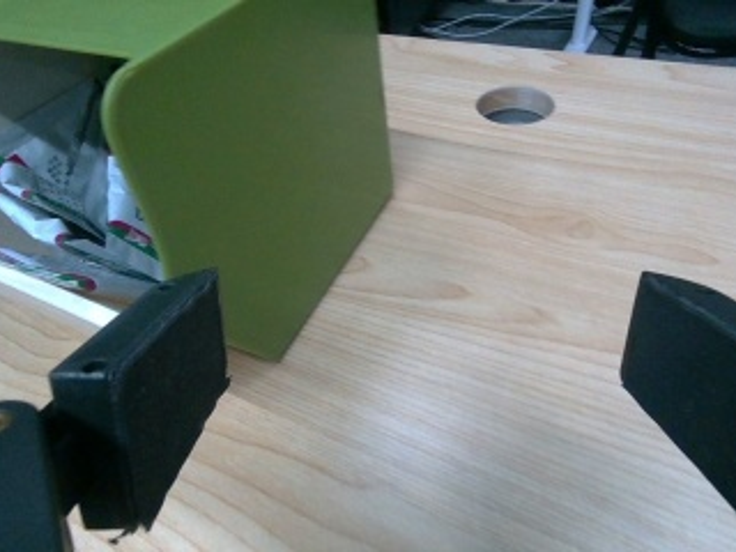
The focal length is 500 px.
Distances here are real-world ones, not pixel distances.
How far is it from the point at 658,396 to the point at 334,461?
4.75 inches

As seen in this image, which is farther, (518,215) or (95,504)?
(518,215)

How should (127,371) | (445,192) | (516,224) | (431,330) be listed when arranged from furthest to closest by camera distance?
(445,192)
(516,224)
(431,330)
(127,371)

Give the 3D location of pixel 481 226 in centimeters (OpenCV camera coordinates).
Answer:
(5.7, -2.5, 25.2)

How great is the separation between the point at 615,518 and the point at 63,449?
0.518ft

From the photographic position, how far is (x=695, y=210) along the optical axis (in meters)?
0.24

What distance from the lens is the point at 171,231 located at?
137 mm

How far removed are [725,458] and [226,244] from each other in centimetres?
13.6

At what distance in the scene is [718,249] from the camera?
0.22 meters

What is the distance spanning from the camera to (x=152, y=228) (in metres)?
0.13

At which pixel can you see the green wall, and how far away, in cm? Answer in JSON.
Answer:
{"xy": [256, 148], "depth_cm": 16.1}

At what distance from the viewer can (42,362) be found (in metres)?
0.23

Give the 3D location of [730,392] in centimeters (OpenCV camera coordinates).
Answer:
(5.2, 1.7, 7.1)

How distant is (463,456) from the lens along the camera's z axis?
174 mm

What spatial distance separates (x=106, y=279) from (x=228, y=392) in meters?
0.07

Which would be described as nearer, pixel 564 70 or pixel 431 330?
pixel 431 330

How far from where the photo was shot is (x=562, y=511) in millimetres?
158

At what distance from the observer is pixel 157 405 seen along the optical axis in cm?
6.9
